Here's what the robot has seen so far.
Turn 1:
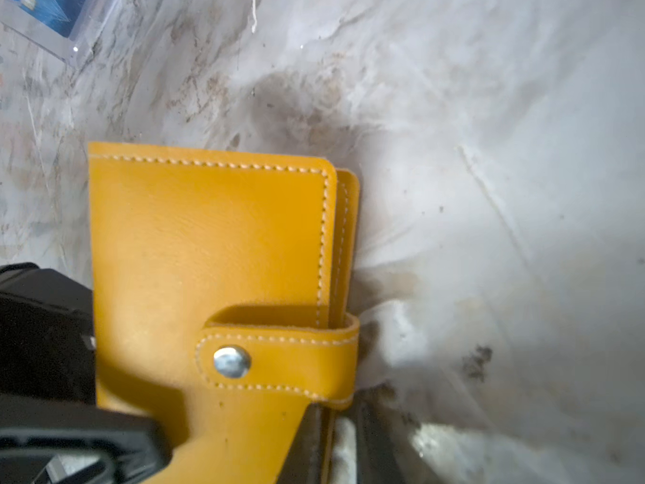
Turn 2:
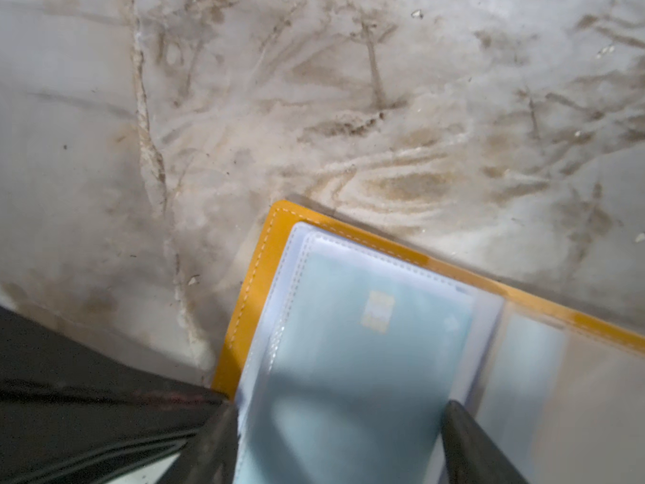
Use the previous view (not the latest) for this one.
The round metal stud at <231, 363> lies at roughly 9 cm from the camera.
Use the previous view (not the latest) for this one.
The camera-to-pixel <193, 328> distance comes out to 9 cm.
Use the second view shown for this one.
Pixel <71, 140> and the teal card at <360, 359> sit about 15 cm from each other.
